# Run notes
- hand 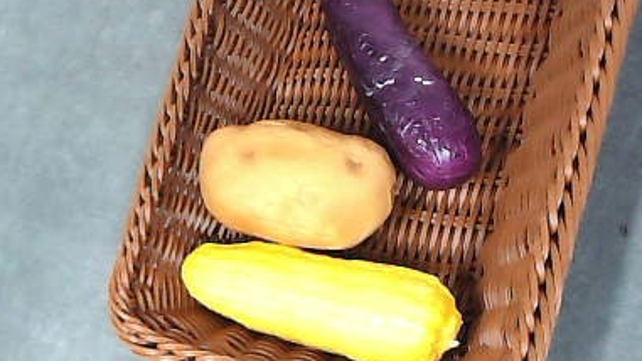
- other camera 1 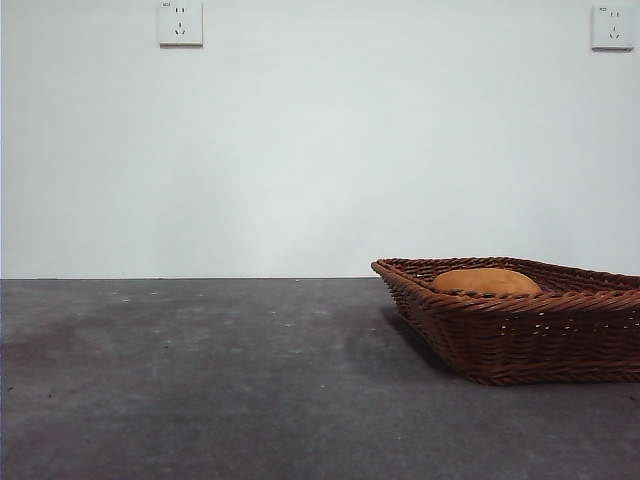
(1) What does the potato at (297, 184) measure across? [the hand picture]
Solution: 55 millimeters
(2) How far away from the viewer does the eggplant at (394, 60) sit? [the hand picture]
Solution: 344 millimeters
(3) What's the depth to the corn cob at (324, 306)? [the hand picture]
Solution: 337 millimeters
